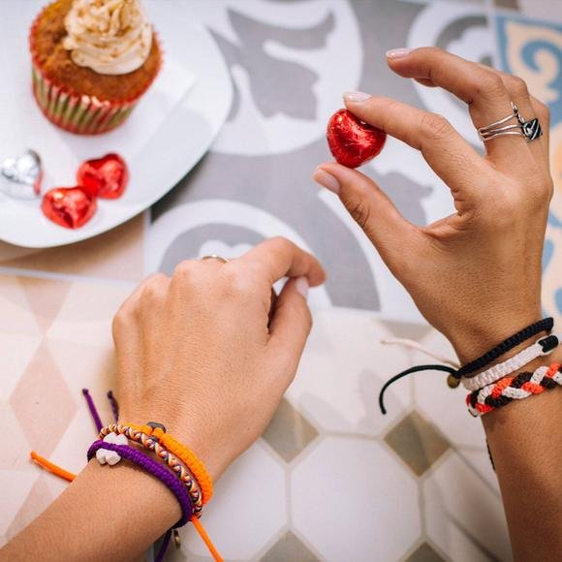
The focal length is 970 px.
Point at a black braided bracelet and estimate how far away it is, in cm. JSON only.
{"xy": [480, 360], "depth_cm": 52.0}
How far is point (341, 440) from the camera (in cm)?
58.6
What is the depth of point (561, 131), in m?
0.712
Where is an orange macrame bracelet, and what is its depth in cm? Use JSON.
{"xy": [183, 457], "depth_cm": 48.3}
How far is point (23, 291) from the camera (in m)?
0.580
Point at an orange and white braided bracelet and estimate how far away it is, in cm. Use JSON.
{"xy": [163, 456], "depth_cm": 47.7}
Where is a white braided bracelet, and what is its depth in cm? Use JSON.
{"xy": [512, 363], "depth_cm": 51.5}
